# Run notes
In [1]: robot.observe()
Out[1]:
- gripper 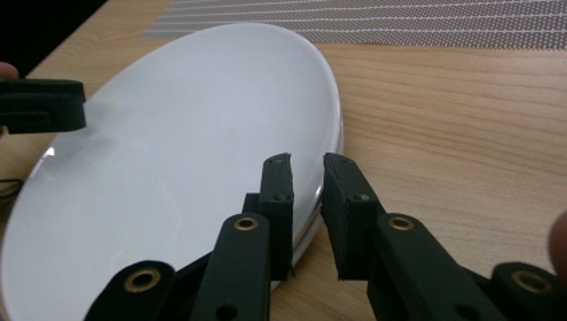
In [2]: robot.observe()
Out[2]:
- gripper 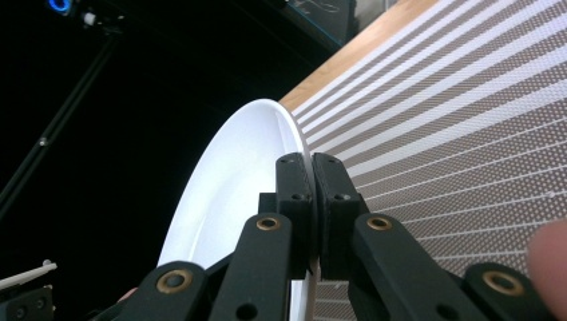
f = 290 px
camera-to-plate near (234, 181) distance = 21.2 cm
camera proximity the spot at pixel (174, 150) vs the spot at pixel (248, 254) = the spot at pixel (248, 254)
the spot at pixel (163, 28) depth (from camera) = 122.8 cm
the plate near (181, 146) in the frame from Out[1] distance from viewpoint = 19.8 cm
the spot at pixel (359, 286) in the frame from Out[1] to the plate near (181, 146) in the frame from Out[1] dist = 14.2 cm
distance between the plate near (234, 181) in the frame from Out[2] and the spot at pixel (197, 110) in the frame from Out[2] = 125.9 cm
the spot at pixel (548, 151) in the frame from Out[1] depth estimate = 11.8 cm
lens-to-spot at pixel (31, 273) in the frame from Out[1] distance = 14.5 cm
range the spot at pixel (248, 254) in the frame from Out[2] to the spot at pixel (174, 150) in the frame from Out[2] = 133.7 cm
